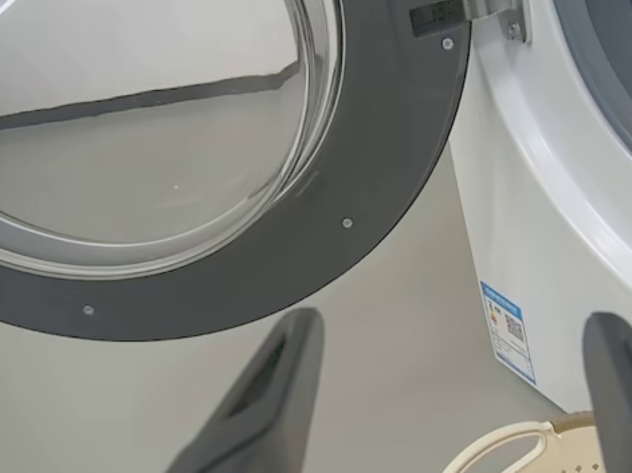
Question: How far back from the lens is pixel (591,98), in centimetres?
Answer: 40.3

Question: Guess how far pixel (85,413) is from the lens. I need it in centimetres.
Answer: 83.0

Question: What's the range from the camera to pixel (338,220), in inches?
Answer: 19.2

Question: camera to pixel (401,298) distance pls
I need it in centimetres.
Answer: 85.0

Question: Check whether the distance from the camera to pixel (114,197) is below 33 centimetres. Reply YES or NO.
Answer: NO

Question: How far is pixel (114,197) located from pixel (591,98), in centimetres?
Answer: 32.3

